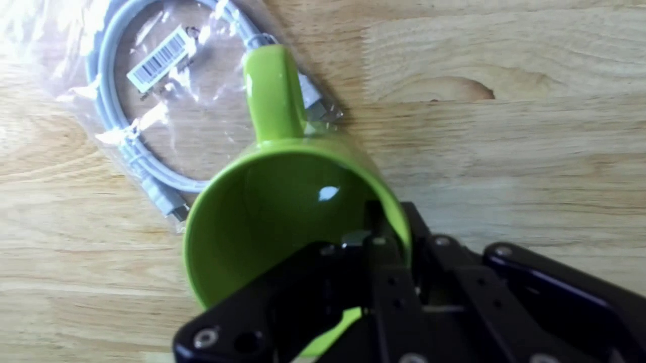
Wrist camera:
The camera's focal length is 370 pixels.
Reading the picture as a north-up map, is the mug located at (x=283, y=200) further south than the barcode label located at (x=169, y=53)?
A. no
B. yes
B
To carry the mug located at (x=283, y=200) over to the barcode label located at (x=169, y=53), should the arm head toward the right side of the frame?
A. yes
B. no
B
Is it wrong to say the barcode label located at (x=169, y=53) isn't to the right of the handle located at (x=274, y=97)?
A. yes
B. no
B
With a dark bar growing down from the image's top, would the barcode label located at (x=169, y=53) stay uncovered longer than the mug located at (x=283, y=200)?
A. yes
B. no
B
